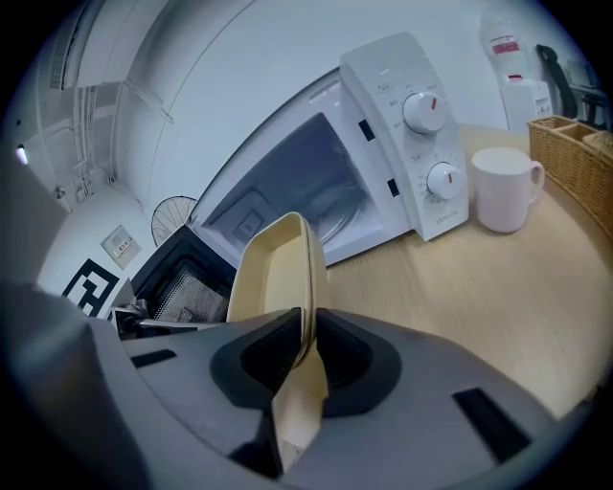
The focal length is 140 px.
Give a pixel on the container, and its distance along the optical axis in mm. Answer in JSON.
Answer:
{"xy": [272, 272], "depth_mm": 202}

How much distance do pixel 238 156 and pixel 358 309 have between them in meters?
0.276

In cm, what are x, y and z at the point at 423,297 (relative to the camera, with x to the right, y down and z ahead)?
(15.1, 7.3, 15.1)

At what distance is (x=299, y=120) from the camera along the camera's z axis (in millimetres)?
136

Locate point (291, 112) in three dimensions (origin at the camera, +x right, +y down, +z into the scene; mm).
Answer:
(-18, -144, 130)

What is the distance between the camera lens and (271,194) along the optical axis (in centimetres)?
48.1

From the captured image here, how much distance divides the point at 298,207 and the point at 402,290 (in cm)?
41.0

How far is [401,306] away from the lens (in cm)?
16.3

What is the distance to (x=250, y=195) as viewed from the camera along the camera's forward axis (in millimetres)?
442

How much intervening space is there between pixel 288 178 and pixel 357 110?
0.345 meters

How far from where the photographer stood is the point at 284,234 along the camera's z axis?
201 mm

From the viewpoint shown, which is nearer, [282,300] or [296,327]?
[296,327]

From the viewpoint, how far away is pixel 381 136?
0.426 feet

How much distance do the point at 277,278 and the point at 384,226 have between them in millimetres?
181

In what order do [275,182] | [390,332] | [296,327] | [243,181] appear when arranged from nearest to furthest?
1. [390,332]
2. [296,327]
3. [243,181]
4. [275,182]

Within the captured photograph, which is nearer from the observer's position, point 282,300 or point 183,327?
point 183,327

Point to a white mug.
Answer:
(505,187)

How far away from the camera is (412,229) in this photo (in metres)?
0.207

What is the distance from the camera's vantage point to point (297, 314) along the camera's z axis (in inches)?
3.95
